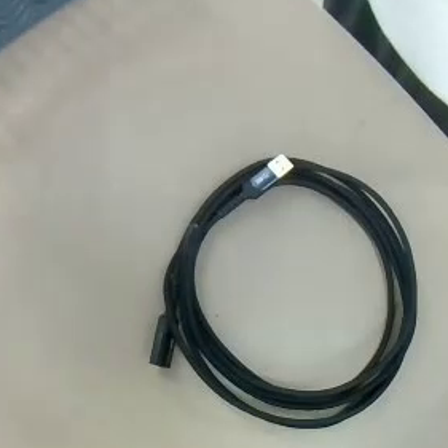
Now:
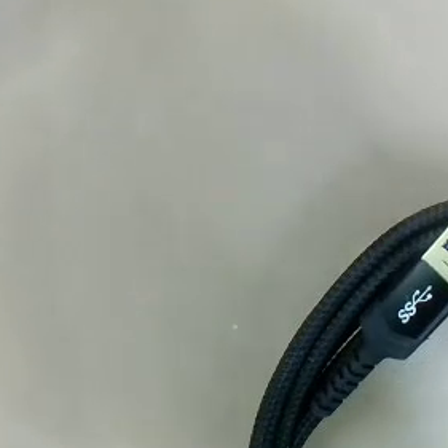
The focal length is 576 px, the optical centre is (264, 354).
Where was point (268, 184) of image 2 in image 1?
[192, 132]
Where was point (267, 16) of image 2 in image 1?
[192, 75]
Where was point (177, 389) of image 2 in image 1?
[152, 211]
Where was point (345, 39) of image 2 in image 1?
[221, 82]
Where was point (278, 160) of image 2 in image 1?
[195, 123]
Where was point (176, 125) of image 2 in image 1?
[157, 112]
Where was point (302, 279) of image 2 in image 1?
[205, 166]
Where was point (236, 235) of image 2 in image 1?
[179, 150]
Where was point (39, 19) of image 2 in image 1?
[106, 73]
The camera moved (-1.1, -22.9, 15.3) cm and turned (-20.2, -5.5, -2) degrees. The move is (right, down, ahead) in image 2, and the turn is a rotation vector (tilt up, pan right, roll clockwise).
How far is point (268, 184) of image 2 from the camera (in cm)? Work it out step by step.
In image 1: (192, 132)
Lens distortion: too large to triangulate
Depth by eye ≈ 14.7 cm
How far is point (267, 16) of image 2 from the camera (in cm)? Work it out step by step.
In image 1: (192, 75)
Lens distortion: too large to triangulate
Depth by eye ≈ 13.3 cm
